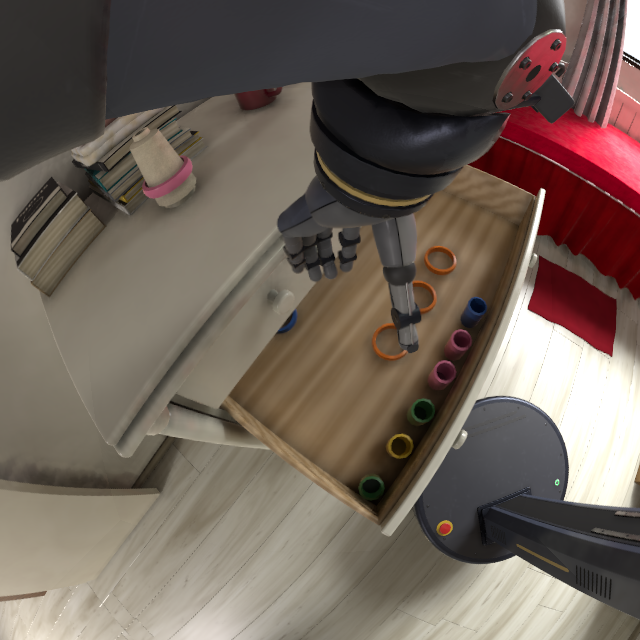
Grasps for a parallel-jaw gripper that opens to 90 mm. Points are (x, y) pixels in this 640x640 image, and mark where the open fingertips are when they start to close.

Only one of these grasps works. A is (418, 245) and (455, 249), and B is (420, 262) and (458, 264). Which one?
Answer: B

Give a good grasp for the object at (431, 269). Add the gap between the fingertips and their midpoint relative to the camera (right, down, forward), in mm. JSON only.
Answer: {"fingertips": [[420, 256], [458, 268]], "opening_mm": 90, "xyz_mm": [266, -128, 613]}

